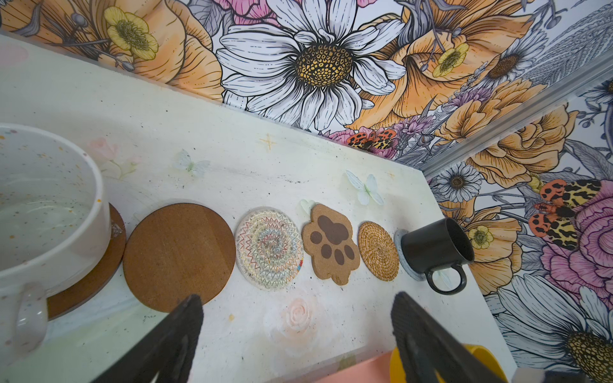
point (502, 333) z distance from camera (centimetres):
57.4
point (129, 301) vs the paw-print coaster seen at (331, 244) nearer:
point (129, 301)
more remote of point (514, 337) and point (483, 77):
point (514, 337)
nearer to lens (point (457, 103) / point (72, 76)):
point (72, 76)
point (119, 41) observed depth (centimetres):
30.3
